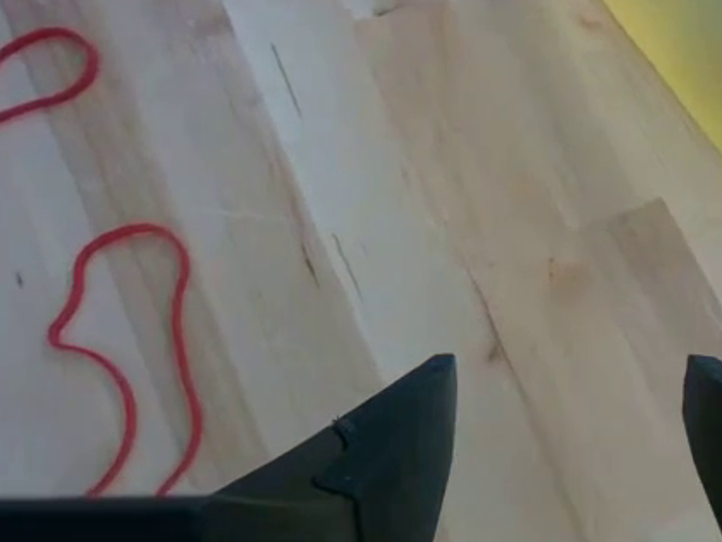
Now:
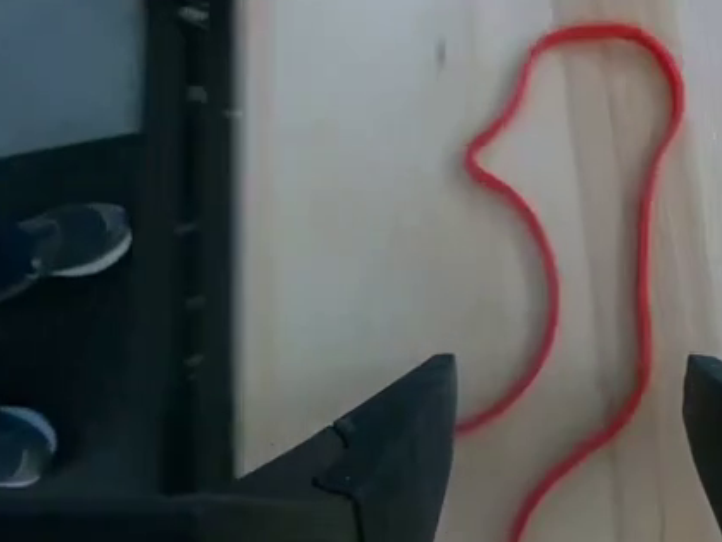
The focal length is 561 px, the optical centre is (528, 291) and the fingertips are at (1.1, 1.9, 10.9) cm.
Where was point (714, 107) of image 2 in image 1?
[210, 252]
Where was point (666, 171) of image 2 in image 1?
[188, 302]
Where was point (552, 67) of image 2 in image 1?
[99, 262]
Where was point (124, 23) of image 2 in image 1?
out of view
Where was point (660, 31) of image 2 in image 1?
[166, 216]
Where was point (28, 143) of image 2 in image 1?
out of view
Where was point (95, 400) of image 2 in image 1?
out of view
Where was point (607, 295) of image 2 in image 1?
[168, 396]
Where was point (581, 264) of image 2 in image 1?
[147, 382]
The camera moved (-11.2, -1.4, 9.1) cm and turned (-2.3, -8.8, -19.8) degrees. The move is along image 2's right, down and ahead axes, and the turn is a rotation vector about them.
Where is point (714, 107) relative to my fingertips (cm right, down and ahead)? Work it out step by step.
Match in image 1: (210, 252)
Lens distortion: small
Without the rotation = (210, 252) rotated by (2.3, 8.8, 19.8) degrees = (345, 148)
Parallax in x = 345 - 714 = -369 px
Pixels from centre = 345 - 528 = -183 px
Depth = (focal length * move right - pixels from centre * move ahead) / parallax = (561 * (-11.2) - (-183) * 9.1) / (-369) = (-6283.2 - (-1665.3)) / (-369) = -4617.9 / (-369) = 12.5 cm
Right of the camera = (x - centre x) * depth / focal length = (714 - 528) * 12.5 / 561 = 4.1 cm
Down from the camera = (y - centre y) * depth / focal length = (107 - 291) * 12.5 / 561 = -4.1 cm
Offset = (right, down, depth) - fingertips = (4.1, -4.1, 12.5) - (1.1, 1.9, 10.9) = (3.0, -6.0, 1.6) cm
Would the fingertips close on that exact spot? no
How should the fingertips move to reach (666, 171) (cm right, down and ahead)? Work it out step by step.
Match in image 1: (188, 302)
Lens distortion: small
Without the rotation = (188, 302) rotated by (2.3, 8.8, 19.8) degrees = (313, 186)
Parallax in x = 313 - 666 = -353 px
Pixels from centre = 313 - 528 = -215 px
Depth = (focal length * move right - pixels from centre * move ahead) / parallax = (561 * (-11.2) - (-215) * 9.1) / (-353) = (-6283.2 - (-1956.5)) / (-353) = -4326.7 / (-353) = 12.3 cm
Right of the camera = (x - centre x) * depth / focal length = (666 - 528) * 12.3 / 561 = 3.0 cm
Down from the camera = (y - centre y) * depth / focal length = (171 - 291) * 12.3 / 561 = -2.6 cm
Offset = (right, down, depth) - fingertips = (3.0, -2.6, 12.3) - (1.1, 1.9, 10.9) = (1.9, -4.5, 1.4) cm
Would the fingertips close on that exact spot? no
